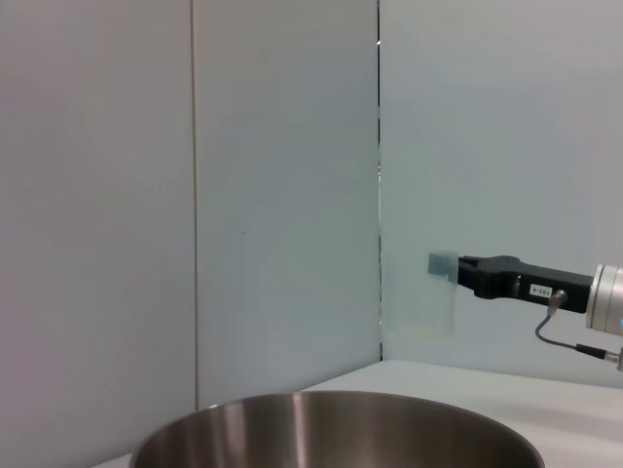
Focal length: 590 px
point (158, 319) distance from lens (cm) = 60.2
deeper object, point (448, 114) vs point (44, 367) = point (448, 114)
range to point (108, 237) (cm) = 55.6
